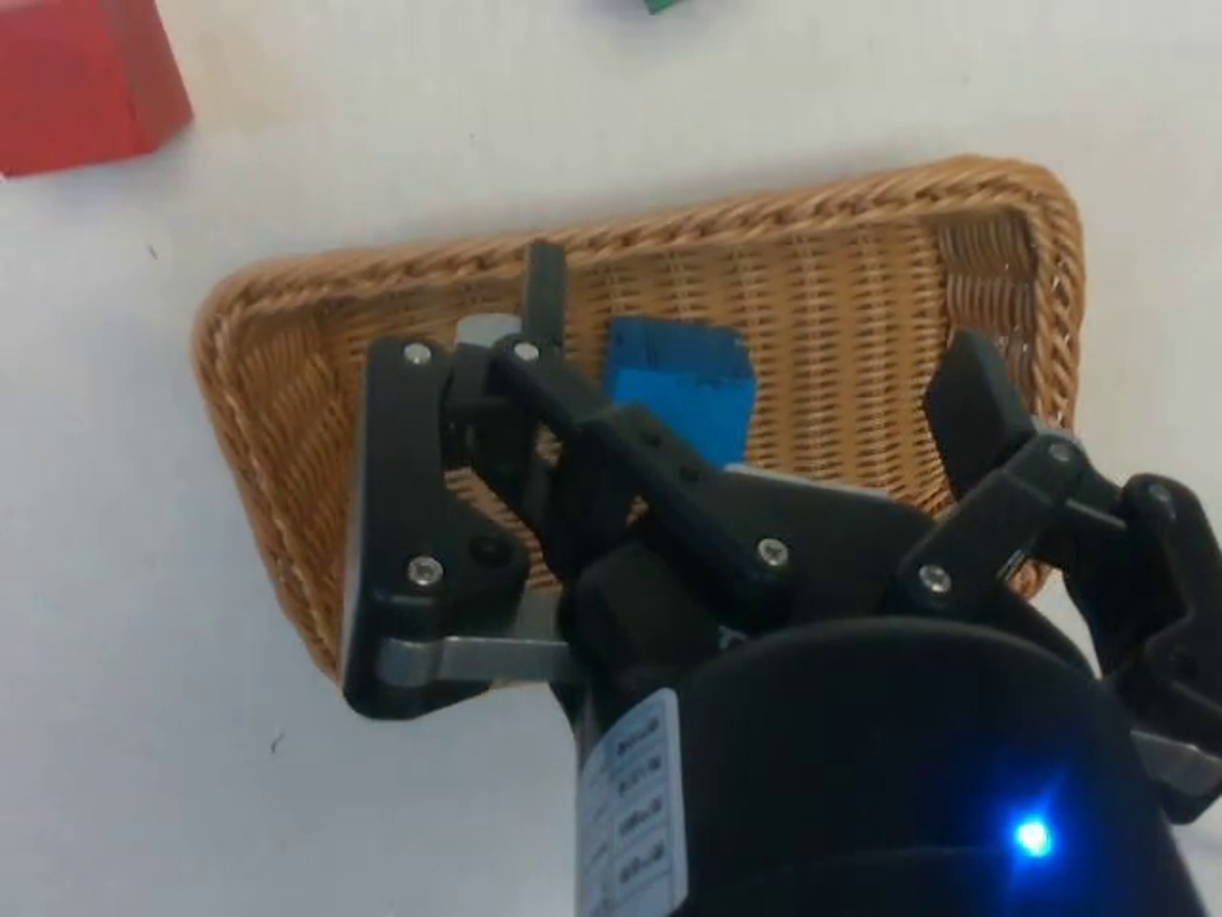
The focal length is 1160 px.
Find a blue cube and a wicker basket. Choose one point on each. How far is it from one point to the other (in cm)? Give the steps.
Blue cube: at (690, 371), depth ≈ 40.2 cm
Wicker basket: at (846, 277), depth ≈ 44.4 cm
Difference across the image ≈ 7.4 cm
Depth difference = 44.4 − 40.2 = 4.2 cm
Total distance = √(difference across the image² + depth difference²) = √(7.4² + 4.2²) = 8.5 cm
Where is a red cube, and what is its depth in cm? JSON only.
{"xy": [90, 85], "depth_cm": 35.5}
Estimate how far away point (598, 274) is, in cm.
43.6
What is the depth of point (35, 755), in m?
0.56
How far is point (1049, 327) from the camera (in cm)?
40.5
